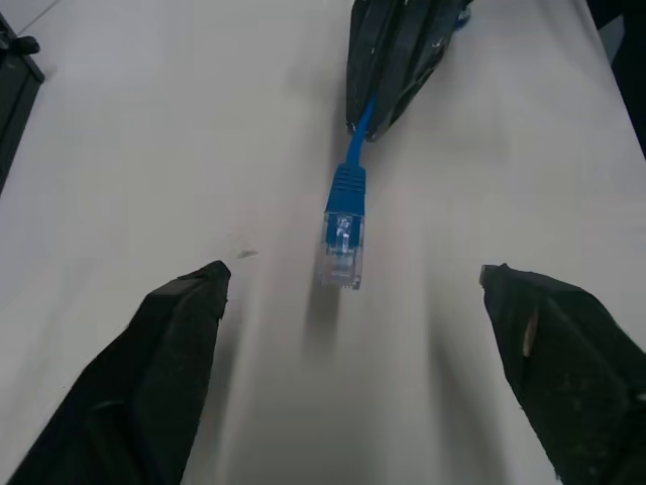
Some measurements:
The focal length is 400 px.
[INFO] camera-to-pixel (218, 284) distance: 9.8 centimeters
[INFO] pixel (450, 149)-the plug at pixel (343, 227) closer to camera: the plug at pixel (343, 227)
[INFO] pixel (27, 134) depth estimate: 22.4 centimeters
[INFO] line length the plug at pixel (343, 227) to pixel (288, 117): 11.9 centimeters
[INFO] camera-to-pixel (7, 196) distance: 19.6 centimeters
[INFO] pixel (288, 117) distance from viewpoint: 20.5 centimeters
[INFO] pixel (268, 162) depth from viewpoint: 18.9 centimeters
